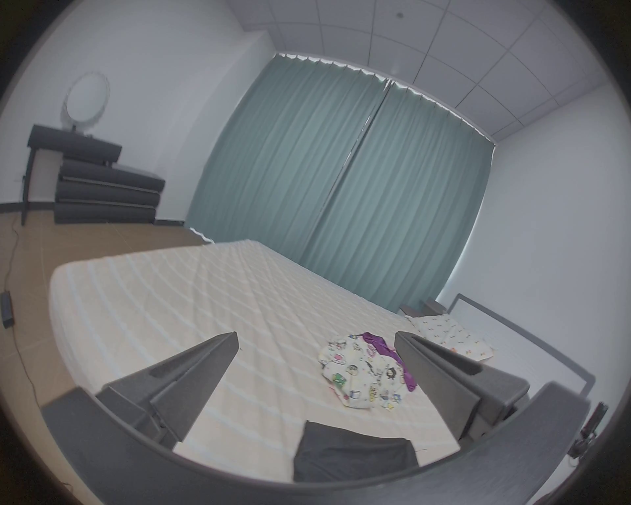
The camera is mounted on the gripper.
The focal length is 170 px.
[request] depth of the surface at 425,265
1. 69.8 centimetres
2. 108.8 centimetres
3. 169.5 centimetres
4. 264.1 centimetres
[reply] 3
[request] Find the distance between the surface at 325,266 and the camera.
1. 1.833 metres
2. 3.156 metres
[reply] 1
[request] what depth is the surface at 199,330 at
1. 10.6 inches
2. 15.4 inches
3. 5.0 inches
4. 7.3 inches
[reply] 2
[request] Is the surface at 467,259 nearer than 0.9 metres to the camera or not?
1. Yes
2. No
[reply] 2
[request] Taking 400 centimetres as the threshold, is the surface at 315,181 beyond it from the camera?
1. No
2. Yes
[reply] 1
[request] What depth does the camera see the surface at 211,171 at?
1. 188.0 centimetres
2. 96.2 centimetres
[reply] 1
